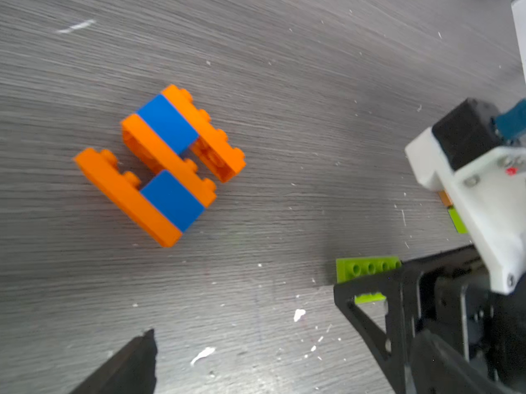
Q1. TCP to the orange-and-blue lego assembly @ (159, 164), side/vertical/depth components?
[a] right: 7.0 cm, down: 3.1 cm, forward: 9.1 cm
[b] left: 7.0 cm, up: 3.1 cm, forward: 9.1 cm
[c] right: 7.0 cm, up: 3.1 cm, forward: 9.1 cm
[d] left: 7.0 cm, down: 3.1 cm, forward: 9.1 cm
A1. [b] left: 7.0 cm, up: 3.1 cm, forward: 9.1 cm

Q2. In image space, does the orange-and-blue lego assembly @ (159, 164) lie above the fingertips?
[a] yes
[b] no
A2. [a] yes

